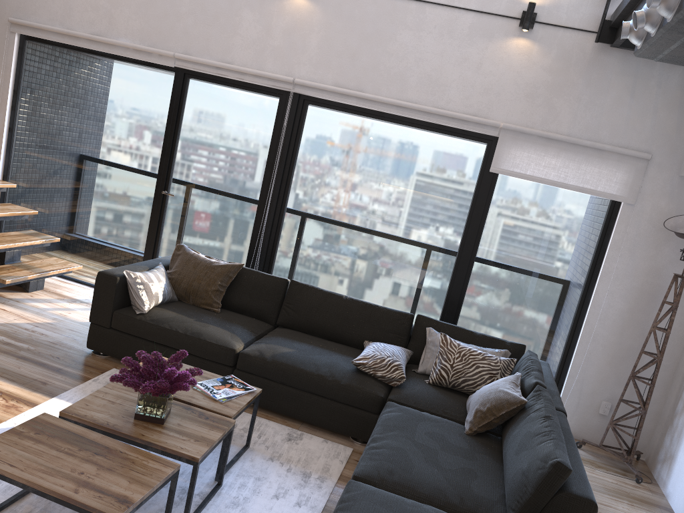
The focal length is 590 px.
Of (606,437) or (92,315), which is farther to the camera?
(606,437)

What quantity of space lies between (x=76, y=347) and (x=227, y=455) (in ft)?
5.90

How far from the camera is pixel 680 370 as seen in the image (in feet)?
13.7

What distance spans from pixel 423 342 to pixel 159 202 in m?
2.59

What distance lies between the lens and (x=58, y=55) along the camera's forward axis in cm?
517

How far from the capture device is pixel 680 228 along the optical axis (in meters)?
3.96

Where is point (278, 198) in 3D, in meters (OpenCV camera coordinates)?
(-0.52, -0.55, 4.85)

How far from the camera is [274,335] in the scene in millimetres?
4101

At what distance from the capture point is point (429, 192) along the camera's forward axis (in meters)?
4.60

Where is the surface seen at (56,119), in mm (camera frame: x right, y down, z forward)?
(-2535, -1299, 5258)

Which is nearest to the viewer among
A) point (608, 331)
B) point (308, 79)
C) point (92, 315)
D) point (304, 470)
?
point (304, 470)

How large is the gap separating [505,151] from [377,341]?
167 centimetres

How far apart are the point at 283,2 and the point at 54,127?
7.74ft

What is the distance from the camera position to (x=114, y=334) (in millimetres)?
3905

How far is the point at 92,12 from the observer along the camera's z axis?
16.3 ft

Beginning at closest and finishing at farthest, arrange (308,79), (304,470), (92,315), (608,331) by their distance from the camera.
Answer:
(304,470) < (92,315) < (608,331) < (308,79)

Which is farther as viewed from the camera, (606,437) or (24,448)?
(606,437)

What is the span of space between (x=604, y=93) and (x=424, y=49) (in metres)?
1.31

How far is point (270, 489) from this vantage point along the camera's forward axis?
293 cm

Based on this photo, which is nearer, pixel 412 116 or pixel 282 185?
pixel 412 116

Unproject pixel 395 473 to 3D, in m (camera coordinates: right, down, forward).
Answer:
(0.24, 0.92, 2.64)

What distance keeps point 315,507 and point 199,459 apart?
746mm

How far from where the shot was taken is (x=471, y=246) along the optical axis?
4.54 meters
